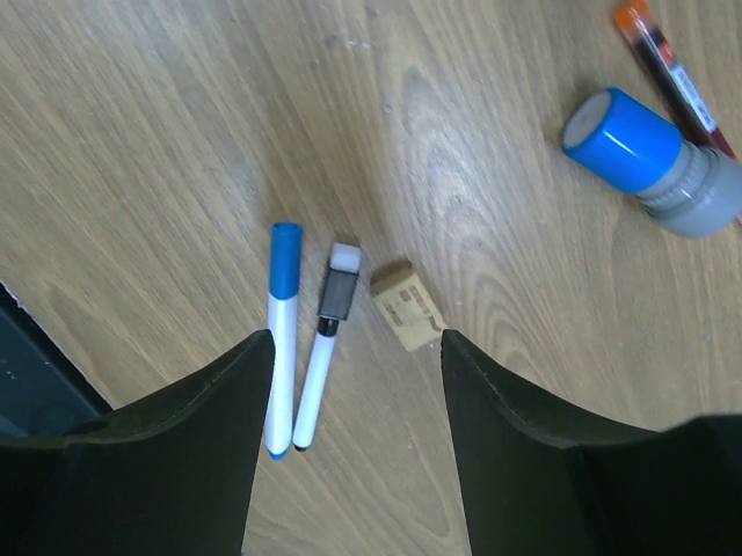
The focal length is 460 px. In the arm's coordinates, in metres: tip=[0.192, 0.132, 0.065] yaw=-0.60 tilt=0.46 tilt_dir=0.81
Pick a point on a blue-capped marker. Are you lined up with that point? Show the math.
Blue-capped marker: pixel (284, 232)
Spot straight below the gripper: (350, 286)
Offset right in the image ~ -0.026 m
Offset up in the image ~ 0.024 m
Image right, in the arm's axes = (cos(yaw), sin(yaw)) = (cos(-0.60), sin(-0.60)) = (0.825, -0.565)
Image up, in the arm's axes = (-sin(yaw), cos(yaw)) = (0.565, 0.825)
Move = offset right * image right + offset up * image up = -0.026 * (0.825, -0.565) + 0.024 * (0.565, 0.825) = (-0.008, 0.034) m
Goal = tip + move = (0.192, 0.132) + (-0.008, 0.034) = (0.184, 0.166) m
Distance to move = sqrt((-0.008)**2 + 0.034**2) = 0.035 m
Lined up (within 0.02 m)? 0.035 >= 0.02, so no
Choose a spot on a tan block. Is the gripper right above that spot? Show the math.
Tan block: pixel (402, 300)
Spot straight below the gripper: (350, 286)
Offset right in the image ~ 0.021 m
Offset up in the image ~ -0.008 m
Image right, in the arm's axes = (cos(yaw), sin(yaw)) = (cos(-0.60), sin(-0.60)) = (0.825, -0.565)
Image up, in the arm's axes = (-sin(yaw), cos(yaw)) = (0.565, 0.825)
Move = offset right * image right + offset up * image up = 0.021 * (0.825, -0.565) + (-0.008) * (0.565, 0.825) = (0.013, -0.018) m
Goal = tip + move = (0.192, 0.132) + (0.013, -0.018) = (0.205, 0.114) m
Distance to move = sqrt(0.013**2 + (-0.018)**2) = 0.022 m
Lined up (within 0.02 m)? 0.022 >= 0.02, so no
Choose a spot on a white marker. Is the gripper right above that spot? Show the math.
White marker: pixel (343, 269)
Spot straight below the gripper: (350, 286)
Offset right in the image ~ -0.004 m
Offset up in the image ~ 0.007 m
Image right, in the arm's axes = (cos(yaw), sin(yaw)) = (cos(-0.60), sin(-0.60)) = (0.825, -0.565)
Image up, in the arm's axes = (-sin(yaw), cos(yaw)) = (0.565, 0.825)
Move = offset right * image right + offset up * image up = -0.004 * (0.825, -0.565) + 0.007 * (0.565, 0.825) = (0.001, 0.008) m
Goal = tip + move = (0.192, 0.132) + (0.001, 0.008) = (0.193, 0.140) m
Distance to move = sqrt(0.001**2 + 0.008**2) = 0.008 m
Lined up (within 0.02 m)? 0.008 < 0.02, so yes
